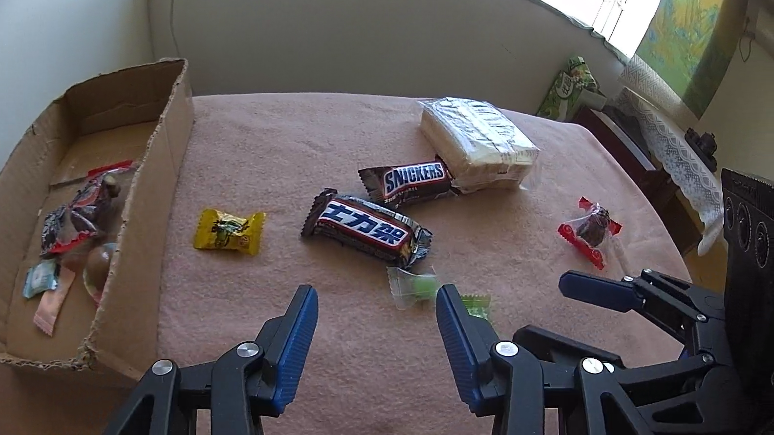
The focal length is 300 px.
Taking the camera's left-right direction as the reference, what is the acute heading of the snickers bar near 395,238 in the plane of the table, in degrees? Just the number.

15

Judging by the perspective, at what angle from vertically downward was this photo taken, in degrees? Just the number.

42

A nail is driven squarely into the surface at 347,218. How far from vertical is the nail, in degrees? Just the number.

10

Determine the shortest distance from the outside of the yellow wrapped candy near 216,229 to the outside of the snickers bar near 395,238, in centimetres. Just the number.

2.5

